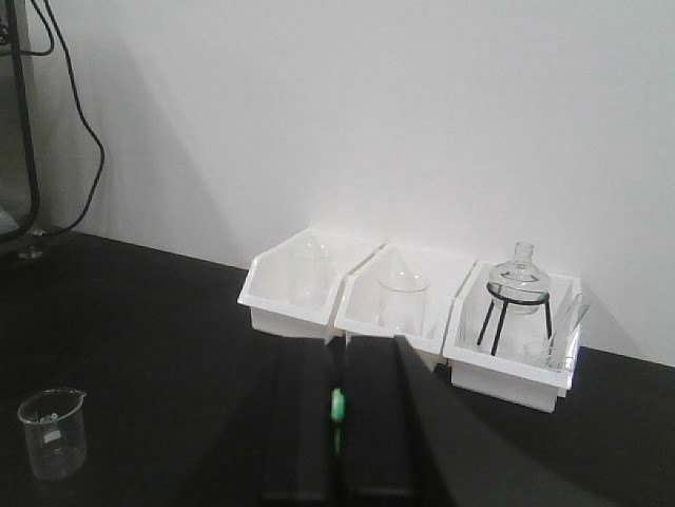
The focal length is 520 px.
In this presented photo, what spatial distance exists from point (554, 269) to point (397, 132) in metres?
0.331

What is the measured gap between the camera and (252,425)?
3.53 inches

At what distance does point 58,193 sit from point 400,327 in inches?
36.21

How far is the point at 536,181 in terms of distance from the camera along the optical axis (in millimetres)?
795

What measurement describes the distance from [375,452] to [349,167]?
84.5 centimetres

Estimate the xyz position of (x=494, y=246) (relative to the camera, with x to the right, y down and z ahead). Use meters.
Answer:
(0.255, 0.016, 0.848)

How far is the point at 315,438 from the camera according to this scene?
8.6 cm

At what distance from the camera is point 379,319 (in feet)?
2.526

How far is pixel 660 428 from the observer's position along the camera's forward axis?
64.3cm

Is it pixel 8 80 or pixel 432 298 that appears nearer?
pixel 432 298

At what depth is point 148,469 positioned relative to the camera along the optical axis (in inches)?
21.45

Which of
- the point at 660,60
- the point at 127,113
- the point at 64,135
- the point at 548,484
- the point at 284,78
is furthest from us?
the point at 64,135

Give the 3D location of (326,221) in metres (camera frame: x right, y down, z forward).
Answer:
(-0.020, -0.029, 0.962)

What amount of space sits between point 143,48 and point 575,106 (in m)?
0.790

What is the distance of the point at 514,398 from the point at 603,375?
0.173 m

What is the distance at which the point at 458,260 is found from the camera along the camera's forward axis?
2.864 feet

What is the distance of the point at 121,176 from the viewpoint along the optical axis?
1.139 m

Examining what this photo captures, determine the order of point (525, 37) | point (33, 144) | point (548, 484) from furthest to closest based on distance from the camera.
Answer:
point (33, 144) → point (525, 37) → point (548, 484)

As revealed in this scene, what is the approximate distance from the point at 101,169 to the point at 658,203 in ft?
3.390

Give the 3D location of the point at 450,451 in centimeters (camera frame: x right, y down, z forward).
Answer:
(1.6, 3.1, 7.6)

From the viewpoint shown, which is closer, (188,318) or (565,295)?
(565,295)

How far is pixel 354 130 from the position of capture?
2.929 ft

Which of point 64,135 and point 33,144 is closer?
point 33,144
